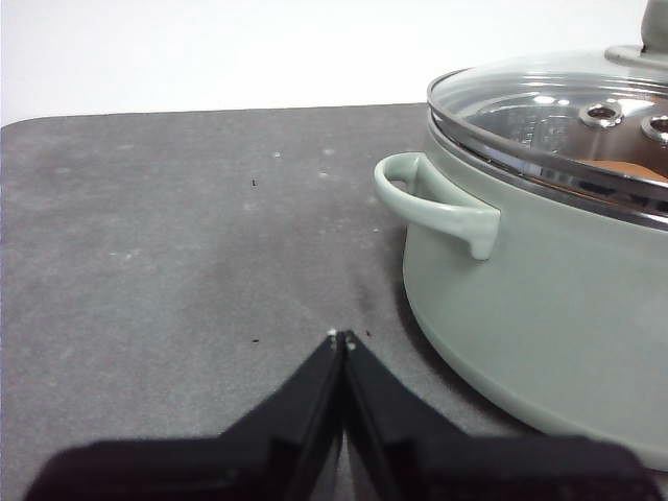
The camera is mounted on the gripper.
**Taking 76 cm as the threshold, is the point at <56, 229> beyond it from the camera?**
Nope

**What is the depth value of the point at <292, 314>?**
32.3 cm

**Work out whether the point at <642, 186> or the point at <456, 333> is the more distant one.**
The point at <456, 333>

